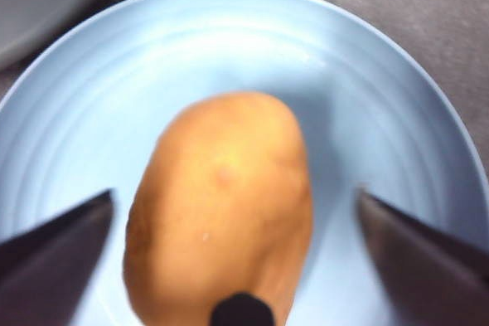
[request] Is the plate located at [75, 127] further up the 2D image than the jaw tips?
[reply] yes
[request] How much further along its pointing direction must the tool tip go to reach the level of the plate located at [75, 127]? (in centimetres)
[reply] 4.3 centimetres
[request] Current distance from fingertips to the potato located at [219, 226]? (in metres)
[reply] 0.030 metres
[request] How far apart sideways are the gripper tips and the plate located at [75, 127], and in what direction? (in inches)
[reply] left: 2.9 inches
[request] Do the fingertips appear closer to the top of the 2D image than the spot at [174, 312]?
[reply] yes
